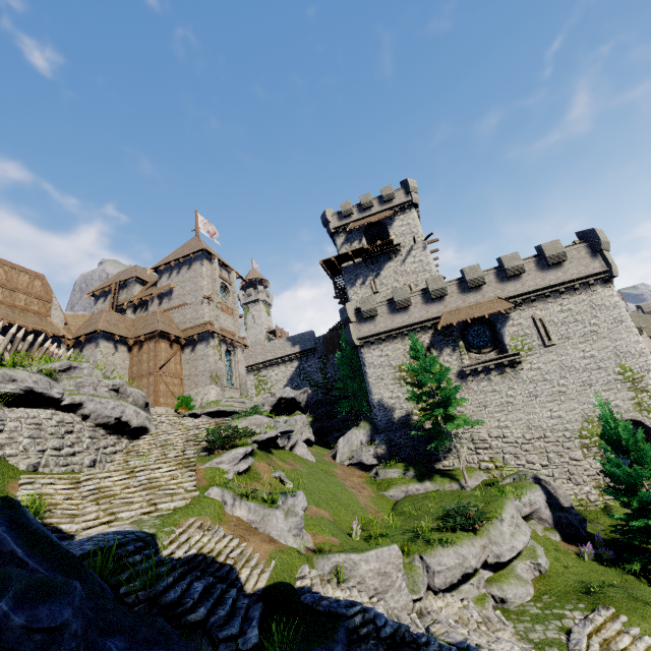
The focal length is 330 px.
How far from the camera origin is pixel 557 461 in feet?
71.6

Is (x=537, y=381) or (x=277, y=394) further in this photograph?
(x=277, y=394)

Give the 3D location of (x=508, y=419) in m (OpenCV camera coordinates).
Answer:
(13.34, 6.87, 23.78)

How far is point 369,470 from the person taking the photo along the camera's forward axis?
80.6ft

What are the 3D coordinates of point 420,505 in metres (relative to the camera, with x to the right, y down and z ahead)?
(5.33, 10.06, 18.23)

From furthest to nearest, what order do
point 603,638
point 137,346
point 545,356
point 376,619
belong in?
point 137,346, point 545,356, point 603,638, point 376,619

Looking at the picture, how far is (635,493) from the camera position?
15.2 metres

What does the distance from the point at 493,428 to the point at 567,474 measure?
4.85 m

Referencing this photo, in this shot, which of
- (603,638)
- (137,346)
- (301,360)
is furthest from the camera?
(301,360)

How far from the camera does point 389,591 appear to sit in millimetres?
10562

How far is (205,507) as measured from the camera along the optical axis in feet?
35.9

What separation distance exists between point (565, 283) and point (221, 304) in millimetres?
30570

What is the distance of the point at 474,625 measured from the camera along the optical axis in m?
10.8

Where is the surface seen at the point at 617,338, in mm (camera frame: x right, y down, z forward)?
(20762, 903, 23109)

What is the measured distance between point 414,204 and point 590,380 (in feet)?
80.4

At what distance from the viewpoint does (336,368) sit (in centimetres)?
4291

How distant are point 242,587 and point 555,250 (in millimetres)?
28977

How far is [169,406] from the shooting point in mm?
27391

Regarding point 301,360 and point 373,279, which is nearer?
point 373,279

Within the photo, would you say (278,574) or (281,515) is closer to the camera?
(278,574)

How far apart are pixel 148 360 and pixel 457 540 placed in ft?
84.7

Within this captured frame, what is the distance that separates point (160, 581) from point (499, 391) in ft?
79.5

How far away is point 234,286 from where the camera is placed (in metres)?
36.9
